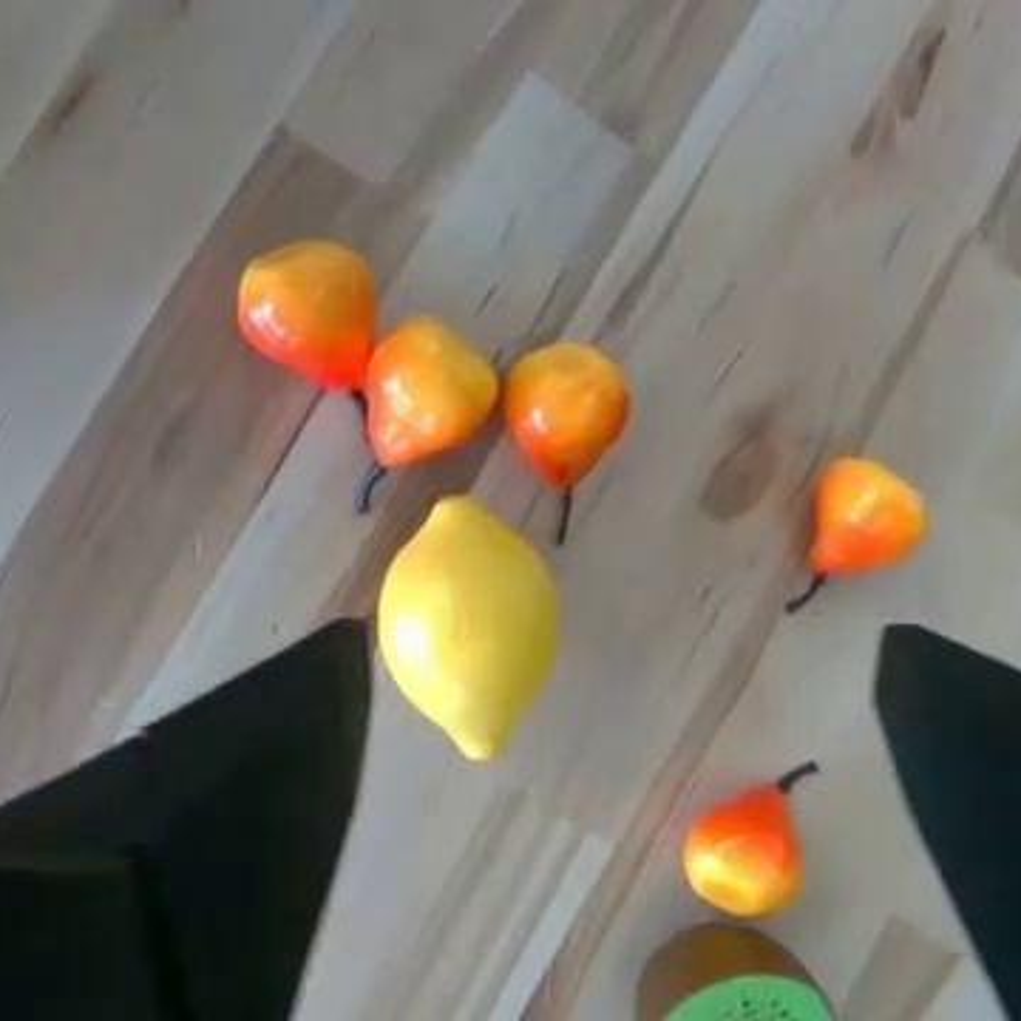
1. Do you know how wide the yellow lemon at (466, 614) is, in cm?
4.6 cm
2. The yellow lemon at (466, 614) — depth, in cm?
20.8 cm
